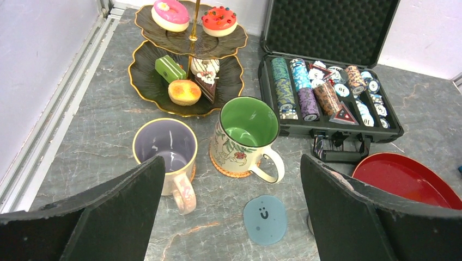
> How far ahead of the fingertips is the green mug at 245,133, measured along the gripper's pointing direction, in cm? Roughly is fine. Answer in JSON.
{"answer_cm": 22}
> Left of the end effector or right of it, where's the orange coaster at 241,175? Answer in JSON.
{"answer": "right"}
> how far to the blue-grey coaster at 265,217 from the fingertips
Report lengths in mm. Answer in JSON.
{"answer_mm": 313}
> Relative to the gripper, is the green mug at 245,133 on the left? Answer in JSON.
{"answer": false}
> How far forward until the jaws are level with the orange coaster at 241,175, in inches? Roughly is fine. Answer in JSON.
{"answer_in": 6}
